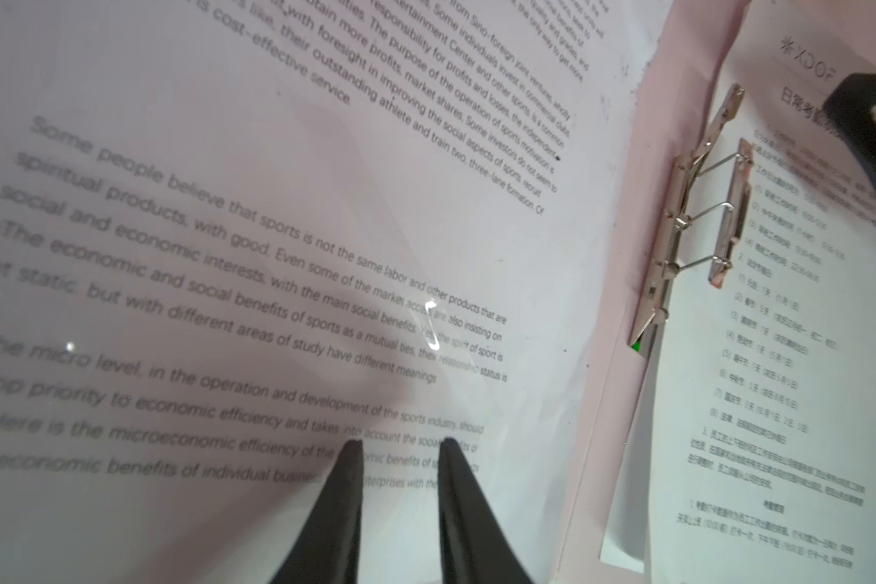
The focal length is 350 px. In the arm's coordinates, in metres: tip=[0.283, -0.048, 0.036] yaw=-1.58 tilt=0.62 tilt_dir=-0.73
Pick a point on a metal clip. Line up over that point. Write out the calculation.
Metal clip: pixel (678, 227)
Going straight down, the gripper lands at: (361, 429)
Error right in the image ≈ 0.163 m
Error up in the image ≈ 0.067 m
Image right, in the arm's axes = (cos(yaw), sin(yaw)) = (cos(-1.58), sin(-1.58)) = (-0.009, -1.000)
Image up, in the arm's axes = (-sin(yaw), cos(yaw)) = (1.000, -0.009)
Move = error right · image right + error up · image up = 0.163 · (-0.009, -1.000) + 0.067 · (1.000, -0.009) = (0.066, -0.164) m
Goal = tip + move = (0.283, -0.048) + (0.066, -0.164) = (0.349, -0.212) m
Distance to move = √(0.066² + (-0.164)²) = 0.177 m
Lined up to begin with (within 0.02 m)? 0.177 ≥ 0.02, so no
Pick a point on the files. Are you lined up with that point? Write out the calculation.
Files: pixel (270, 172)
Going straight down, the gripper lands at: (361, 429)
Error right in the image ≈ -0.029 m
Error up in the image ≈ 0.075 m
Image right, in the arm's axes = (cos(yaw), sin(yaw)) = (cos(-1.58), sin(-1.58)) = (-0.009, -1.000)
Image up, in the arm's axes = (-sin(yaw), cos(yaw)) = (1.000, -0.009)
Move = error right · image right + error up · image up = -0.029 · (-0.009, -1.000) + 0.075 · (1.000, -0.009) = (0.075, 0.028) m
Goal = tip + move = (0.283, -0.048) + (0.075, 0.028) = (0.358, -0.020) m
Distance to move = √(0.075² + 0.028²) = 0.080 m
Lined up (within 0.02 m)? 0.080 ≥ 0.02, so no
